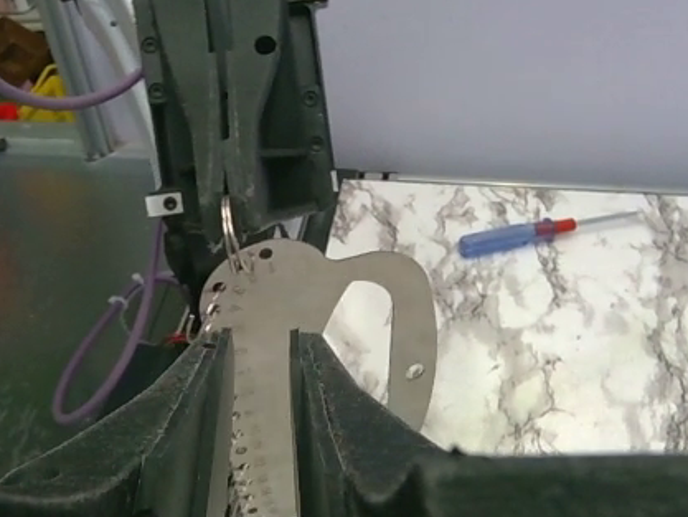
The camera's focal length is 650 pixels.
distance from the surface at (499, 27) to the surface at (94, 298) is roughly 19.9 inches
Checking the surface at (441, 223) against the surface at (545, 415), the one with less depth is the surface at (545, 415).
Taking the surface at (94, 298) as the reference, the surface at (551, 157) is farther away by 6.1 inches.
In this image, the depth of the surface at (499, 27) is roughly 27.3 inches.
